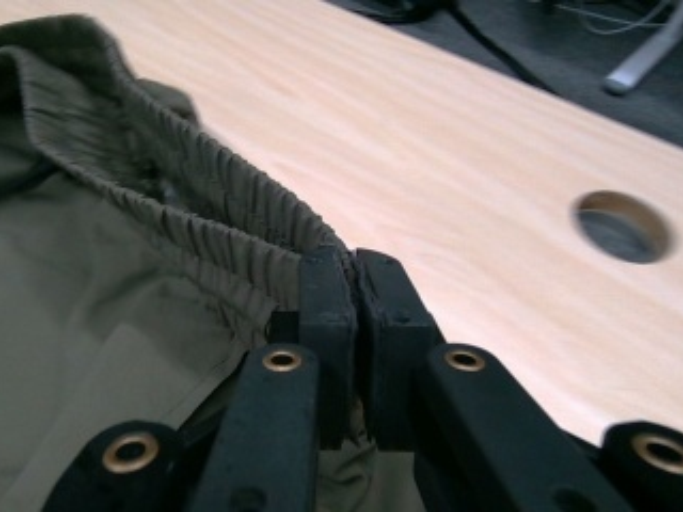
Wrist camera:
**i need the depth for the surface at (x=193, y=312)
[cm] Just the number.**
20.7

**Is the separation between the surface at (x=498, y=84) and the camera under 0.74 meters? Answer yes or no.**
Yes.

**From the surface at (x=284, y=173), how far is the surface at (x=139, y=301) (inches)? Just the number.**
4.2

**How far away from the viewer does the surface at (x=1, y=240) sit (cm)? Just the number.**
22.7

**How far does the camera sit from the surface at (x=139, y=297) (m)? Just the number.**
0.211

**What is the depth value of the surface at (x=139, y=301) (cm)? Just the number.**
21.0

